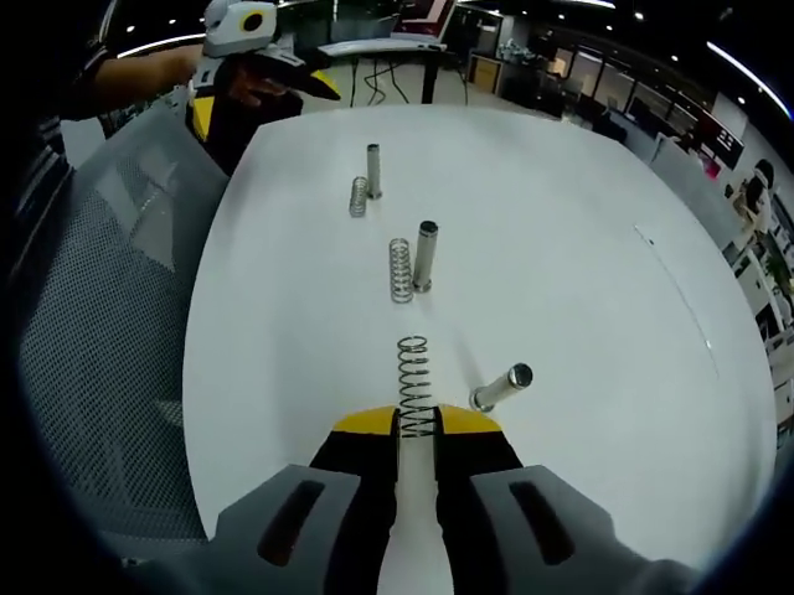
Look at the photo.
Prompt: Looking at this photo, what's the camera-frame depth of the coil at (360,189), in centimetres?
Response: Around 25.3 centimetres

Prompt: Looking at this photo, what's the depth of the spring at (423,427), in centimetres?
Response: Around 14.1 centimetres

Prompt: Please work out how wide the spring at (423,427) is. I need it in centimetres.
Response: Around 1.8 centimetres

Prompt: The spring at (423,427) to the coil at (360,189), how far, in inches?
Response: Around 8.9 inches

